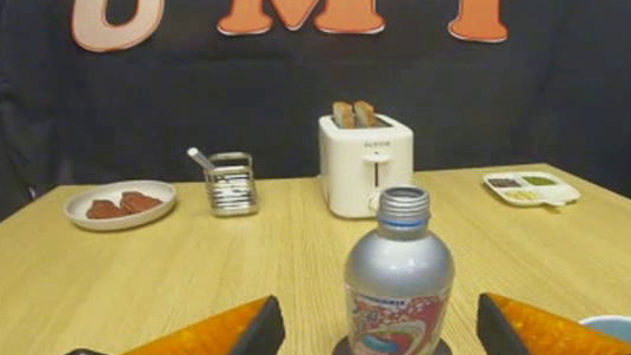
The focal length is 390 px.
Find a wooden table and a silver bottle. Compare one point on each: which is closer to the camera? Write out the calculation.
Wooden table: at (77, 284), depth ≈ 31.9 cm
Silver bottle: at (398, 296), depth ≈ 20.0 cm
Comparison: 20.0 < 31.9
Closer: silver bottle
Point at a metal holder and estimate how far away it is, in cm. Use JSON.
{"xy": [230, 183], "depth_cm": 51.7}
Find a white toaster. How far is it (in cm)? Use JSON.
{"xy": [365, 163], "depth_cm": 52.4}
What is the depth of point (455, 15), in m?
0.742
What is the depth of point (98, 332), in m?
0.254
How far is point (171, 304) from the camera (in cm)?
31.2
